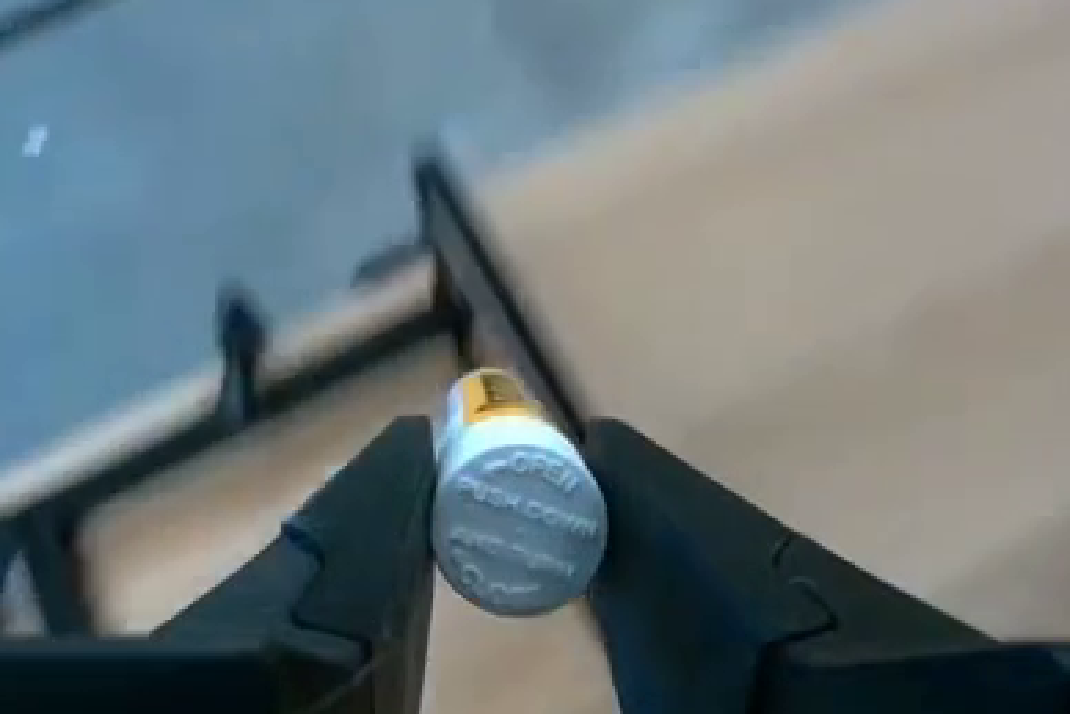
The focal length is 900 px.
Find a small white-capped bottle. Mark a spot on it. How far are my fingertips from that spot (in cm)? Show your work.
Where the fingertips would meet: at (524, 464), depth ≈ 11.0 cm
Small white-capped bottle: at (517, 527), depth ≈ 8.7 cm
Ahead = object depth − fingertip depth = 8.7 − 11.0 = -2.3 cm
Right of the fingertips ≈ -0.3 cm
Down from the fingertips ≈ 0.2 cm
Straight-line distance = √(ahead² + right² + down²) = √((-2.3)² + (-0.3)² + 0.2²) = 2.3 cm
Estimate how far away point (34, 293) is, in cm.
146.1
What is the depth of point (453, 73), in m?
1.558
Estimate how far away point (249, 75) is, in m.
1.604
